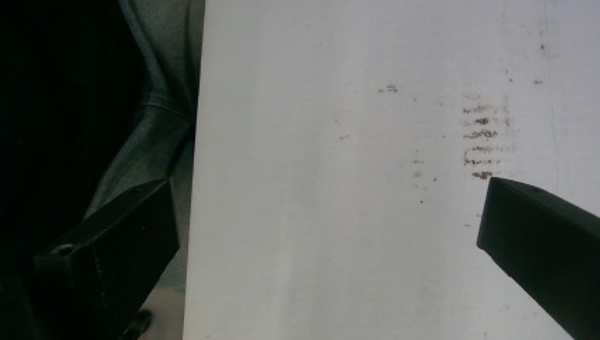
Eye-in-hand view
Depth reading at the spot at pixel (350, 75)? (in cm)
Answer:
25.7 cm.
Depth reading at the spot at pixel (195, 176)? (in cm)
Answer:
24.7 cm.
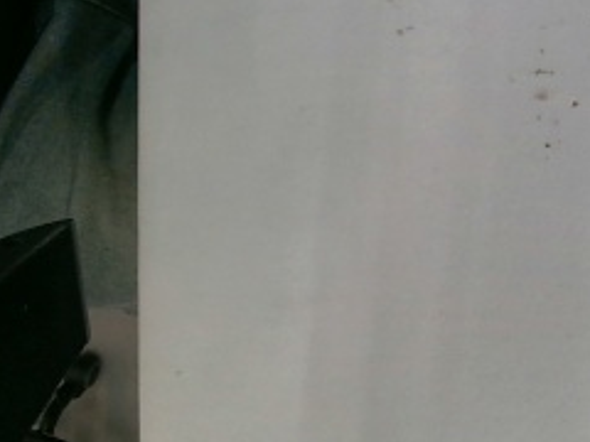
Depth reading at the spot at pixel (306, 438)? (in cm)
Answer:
25.2 cm.
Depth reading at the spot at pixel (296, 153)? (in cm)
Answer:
24.2 cm.
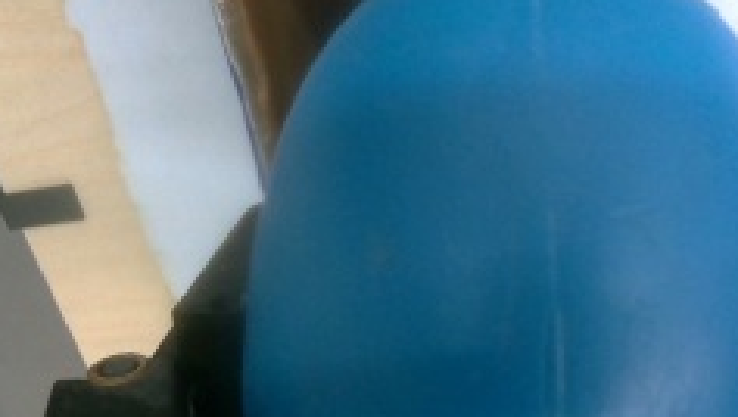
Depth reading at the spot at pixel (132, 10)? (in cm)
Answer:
31.7 cm.
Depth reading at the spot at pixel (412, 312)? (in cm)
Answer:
6.3 cm.
